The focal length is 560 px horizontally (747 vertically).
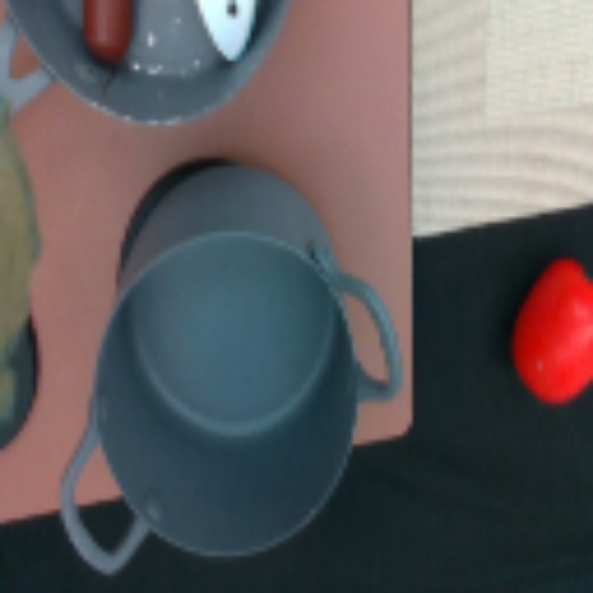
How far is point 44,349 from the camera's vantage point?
12.00 inches

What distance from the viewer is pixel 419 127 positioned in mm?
320

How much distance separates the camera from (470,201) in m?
0.335

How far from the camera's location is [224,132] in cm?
27.5

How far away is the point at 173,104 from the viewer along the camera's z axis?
9.64 inches

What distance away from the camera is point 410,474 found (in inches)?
15.80

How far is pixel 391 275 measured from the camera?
303 millimetres

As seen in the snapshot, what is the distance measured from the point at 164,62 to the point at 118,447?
0.439 ft

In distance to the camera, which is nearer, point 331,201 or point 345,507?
point 331,201

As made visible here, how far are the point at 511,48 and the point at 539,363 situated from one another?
0.450ft

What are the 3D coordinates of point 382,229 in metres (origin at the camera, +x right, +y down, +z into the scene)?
(0.045, -0.028, 0.294)

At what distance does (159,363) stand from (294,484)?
0.082 m

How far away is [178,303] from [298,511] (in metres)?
0.097

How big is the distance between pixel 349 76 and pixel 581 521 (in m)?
0.302

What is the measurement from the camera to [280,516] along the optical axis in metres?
0.270

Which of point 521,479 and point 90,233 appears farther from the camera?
point 521,479

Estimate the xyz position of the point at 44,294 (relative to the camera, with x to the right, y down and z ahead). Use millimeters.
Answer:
(-131, -3, 297)

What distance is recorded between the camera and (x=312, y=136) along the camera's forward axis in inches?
10.90

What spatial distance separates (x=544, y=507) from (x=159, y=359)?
28.7 centimetres

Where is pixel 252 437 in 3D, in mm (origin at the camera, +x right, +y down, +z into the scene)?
(-23, 55, 302)

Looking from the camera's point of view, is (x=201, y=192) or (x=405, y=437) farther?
(x=405, y=437)
